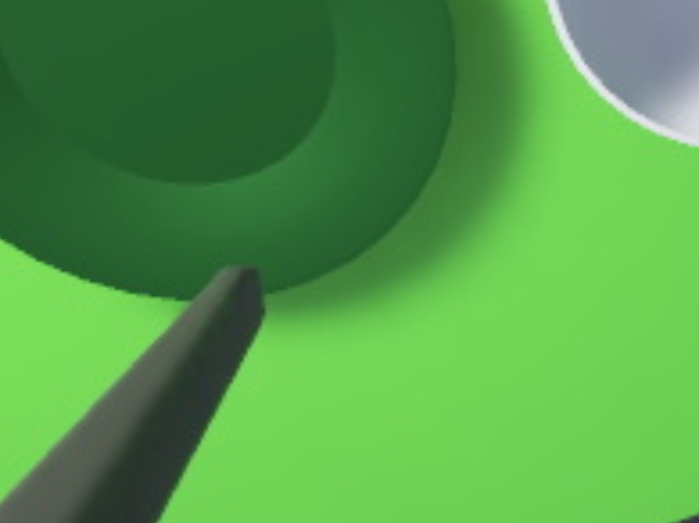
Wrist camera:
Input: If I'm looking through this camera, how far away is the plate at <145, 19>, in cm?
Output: 48.5 centimeters
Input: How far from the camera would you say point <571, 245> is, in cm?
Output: 50.9 centimeters
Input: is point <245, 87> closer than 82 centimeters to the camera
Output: Yes
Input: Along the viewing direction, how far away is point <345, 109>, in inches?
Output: 19.1 inches
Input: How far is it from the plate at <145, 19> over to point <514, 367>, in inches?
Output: 8.5 inches
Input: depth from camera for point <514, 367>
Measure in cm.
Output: 54.9 centimeters
